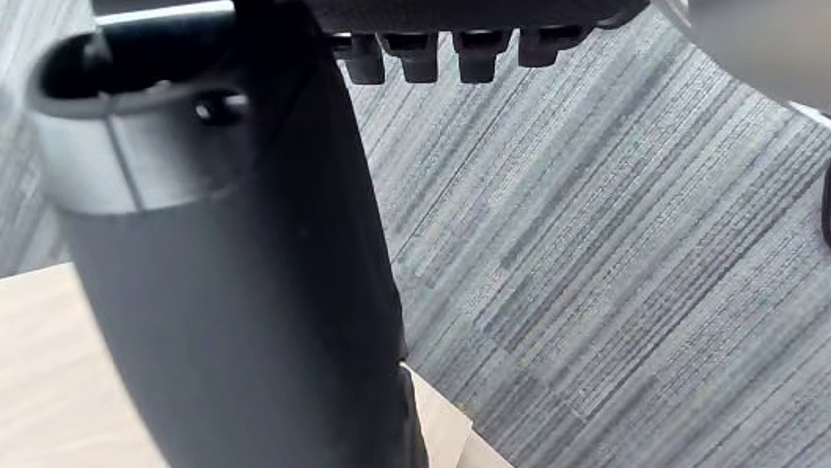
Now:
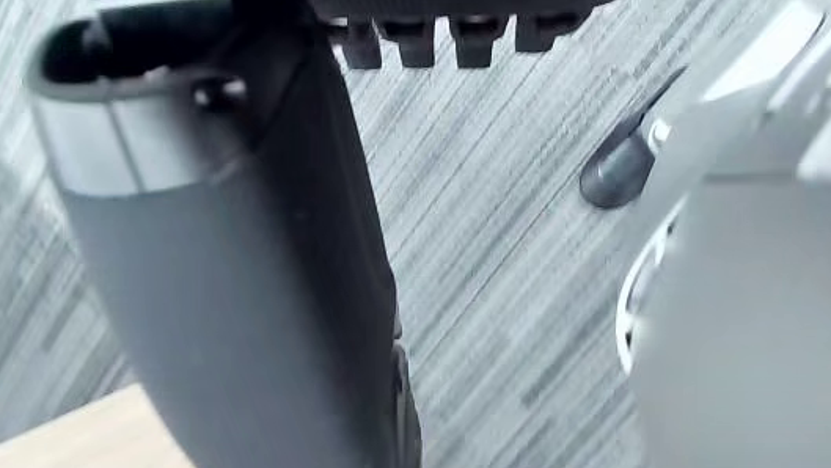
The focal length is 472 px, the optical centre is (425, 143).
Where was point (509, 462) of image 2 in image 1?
[491, 320]
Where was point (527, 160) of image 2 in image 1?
hidden
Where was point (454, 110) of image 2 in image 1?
out of view
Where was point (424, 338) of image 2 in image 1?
[410, 214]
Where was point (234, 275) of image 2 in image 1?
moved
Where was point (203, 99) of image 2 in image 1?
on the gripper
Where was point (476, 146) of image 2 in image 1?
hidden
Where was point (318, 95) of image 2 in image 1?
on the gripper
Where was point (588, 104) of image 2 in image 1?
out of view
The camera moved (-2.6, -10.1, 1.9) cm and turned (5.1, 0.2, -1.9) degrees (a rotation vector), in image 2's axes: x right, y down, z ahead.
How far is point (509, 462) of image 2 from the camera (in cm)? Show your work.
Match in image 1: (491, 320)
Lens distortion: small
With the camera's turn undone = (491, 320) rotated by (-5.1, -0.2, 1.9) degrees = (485, 372)
Disparity in y = 372 - 462 = -90 px
Pixels from centre = 372 - 143 = 229 px
Depth = (focal length × move down - pixels from centre × move ahead) / disparity = (472 × (-10.1) - 229 × 1.9) / (-90) = (-4767.2 - 435.1) / (-90) = -5202.3 / (-90) = 57.8 cm
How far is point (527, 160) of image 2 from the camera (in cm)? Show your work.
Match in image 1: hidden, so can't triangulate
Depth by eye ≈ 58.2 cm
